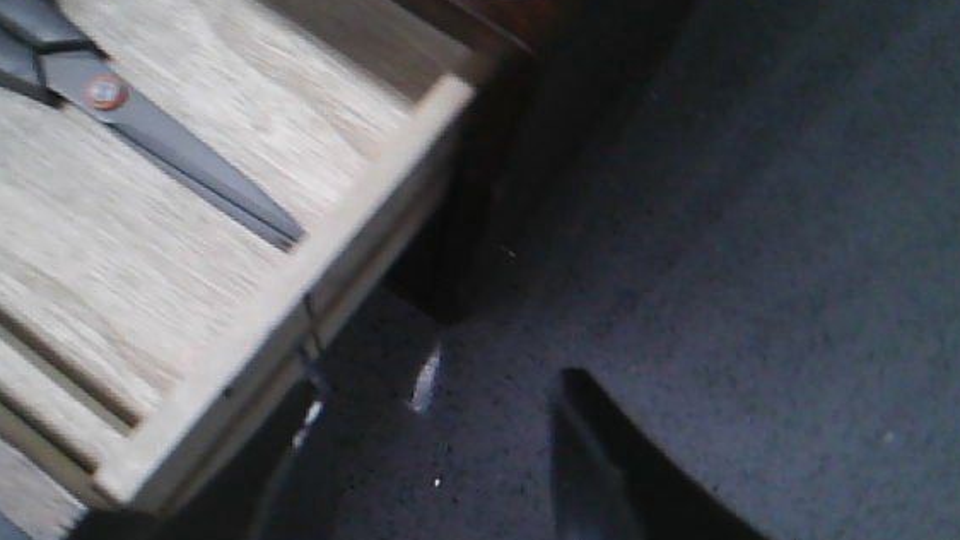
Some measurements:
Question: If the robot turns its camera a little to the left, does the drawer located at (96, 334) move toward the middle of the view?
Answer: Yes.

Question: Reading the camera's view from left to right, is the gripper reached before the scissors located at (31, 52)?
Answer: No.

